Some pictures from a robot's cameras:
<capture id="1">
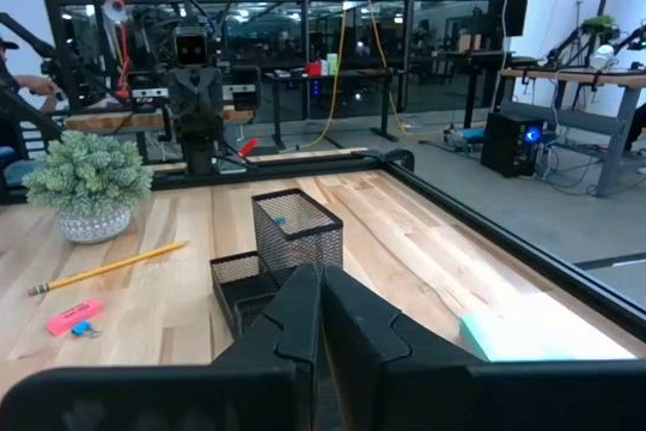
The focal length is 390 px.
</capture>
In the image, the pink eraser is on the left.
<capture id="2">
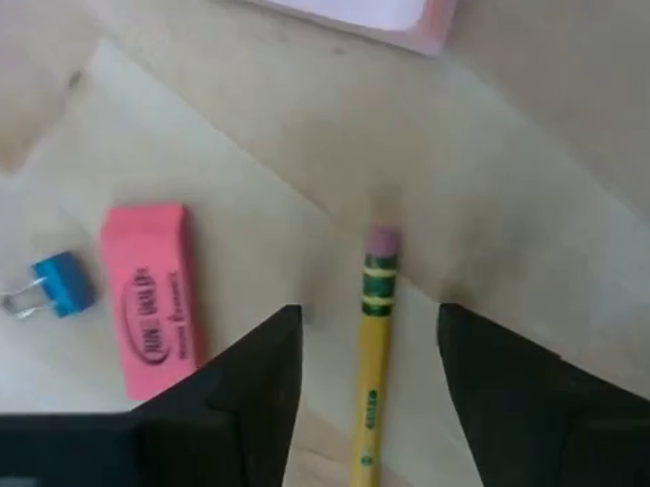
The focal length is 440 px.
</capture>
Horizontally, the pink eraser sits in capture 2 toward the left.
